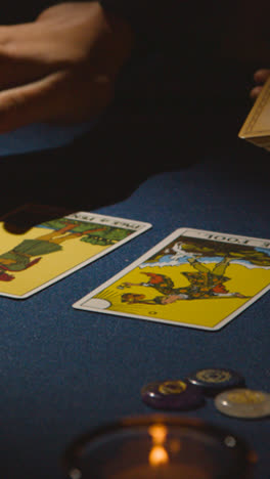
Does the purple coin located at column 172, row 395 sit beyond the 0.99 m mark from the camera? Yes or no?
no
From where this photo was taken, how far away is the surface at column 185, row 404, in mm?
432 mm
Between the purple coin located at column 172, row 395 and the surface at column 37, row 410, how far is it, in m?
0.056 m
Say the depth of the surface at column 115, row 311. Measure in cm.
52.2 cm
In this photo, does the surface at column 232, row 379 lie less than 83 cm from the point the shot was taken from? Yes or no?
yes
